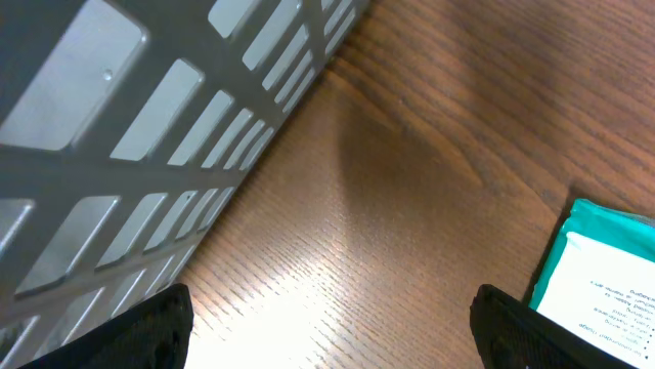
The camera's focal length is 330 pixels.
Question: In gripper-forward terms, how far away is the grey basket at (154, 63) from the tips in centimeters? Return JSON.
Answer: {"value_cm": 1.7}

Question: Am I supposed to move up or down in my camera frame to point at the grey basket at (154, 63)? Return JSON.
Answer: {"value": "up"}

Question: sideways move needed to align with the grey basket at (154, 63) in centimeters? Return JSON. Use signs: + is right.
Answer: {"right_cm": -4.3}

